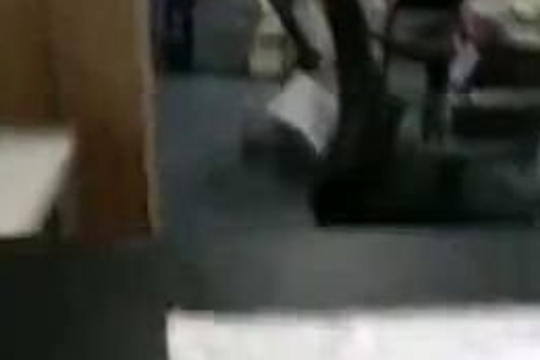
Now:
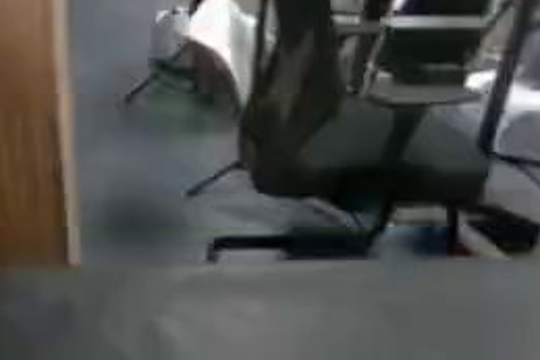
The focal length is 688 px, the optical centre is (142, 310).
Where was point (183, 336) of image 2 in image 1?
[213, 265]
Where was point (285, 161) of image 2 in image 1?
[347, 210]
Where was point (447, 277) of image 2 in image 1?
[401, 237]
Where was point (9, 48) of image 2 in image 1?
[111, 113]
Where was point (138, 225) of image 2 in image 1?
hidden
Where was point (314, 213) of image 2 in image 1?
hidden
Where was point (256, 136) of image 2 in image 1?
[322, 190]
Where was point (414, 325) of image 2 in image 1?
[367, 260]
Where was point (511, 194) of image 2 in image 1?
out of view
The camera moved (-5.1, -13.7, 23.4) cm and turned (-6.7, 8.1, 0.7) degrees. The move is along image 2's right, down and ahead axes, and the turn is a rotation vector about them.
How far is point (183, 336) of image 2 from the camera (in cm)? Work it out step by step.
In image 1: (213, 265)
Lens distortion: small
Without the rotation = (213, 265) rotated by (6.7, -8.1, -0.7) degrees = (115, 183)
Shift in y = 183 - 336 = -153 px
Pixels from centre = 183 - 310 = -127 px
Depth = (focal length * move down - pixels from centre * move ahead) / shift = (688 * (-13.7) - (-127) * 23.4) / (-153) = (-9425.6 - (-2971.8)) / (-153) = -6453.8 / (-153) = 42.2 cm
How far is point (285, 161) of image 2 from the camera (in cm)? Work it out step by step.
In image 1: (347, 210)
Lens distortion: small
Without the rotation = (347, 210) rotated by (6.7, -8.1, -0.7) degrees = (247, 129)
Shift in x = 247 - 285 = -38 px
Pixels from centre = 247 - 142 = 105 px
Depth = (focal length * move right - pixels from centre * move ahead) / shift = (688 * (-5.1) - 105 * 23.4) / (-38) = (-3508.8 - 2457) / (-38) = -5965.8 / (-38) = 157.0 cm
